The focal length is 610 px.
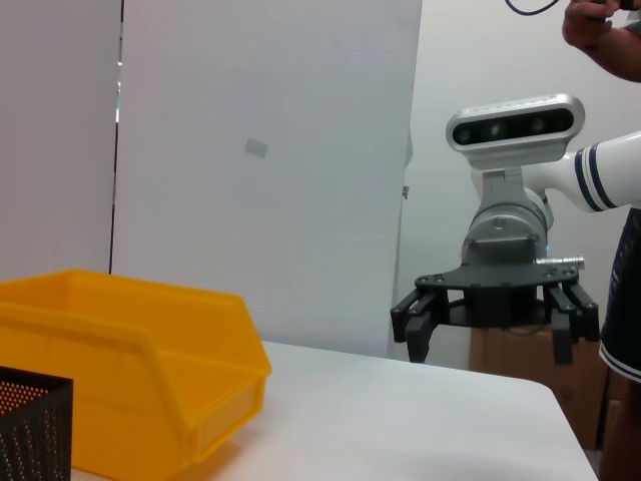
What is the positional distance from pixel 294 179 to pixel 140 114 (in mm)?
232

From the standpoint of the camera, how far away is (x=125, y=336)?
0.416 metres

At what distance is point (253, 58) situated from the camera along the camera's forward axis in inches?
32.01

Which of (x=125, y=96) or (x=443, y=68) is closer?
(x=125, y=96)

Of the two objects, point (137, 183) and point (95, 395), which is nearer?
point (95, 395)

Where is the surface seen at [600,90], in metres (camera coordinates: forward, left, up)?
(2.481, -1.153, 0.615)

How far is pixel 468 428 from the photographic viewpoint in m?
0.597

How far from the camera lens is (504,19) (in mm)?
2503

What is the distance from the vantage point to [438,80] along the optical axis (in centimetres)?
257.6

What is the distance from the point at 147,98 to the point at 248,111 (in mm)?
143

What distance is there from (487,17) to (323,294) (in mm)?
2070

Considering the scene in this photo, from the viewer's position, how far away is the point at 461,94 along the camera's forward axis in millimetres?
2570

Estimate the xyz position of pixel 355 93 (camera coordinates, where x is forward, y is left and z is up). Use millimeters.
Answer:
(798, -54, 196)

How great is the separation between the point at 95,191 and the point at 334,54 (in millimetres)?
363

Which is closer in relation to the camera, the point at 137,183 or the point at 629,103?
the point at 137,183

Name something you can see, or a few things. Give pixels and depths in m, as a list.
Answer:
- trash can (130, 371): 0.421 m
- pen holder (31, 426): 0.303 m

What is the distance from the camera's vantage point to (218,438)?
0.452m

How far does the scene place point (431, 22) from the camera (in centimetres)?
254.9
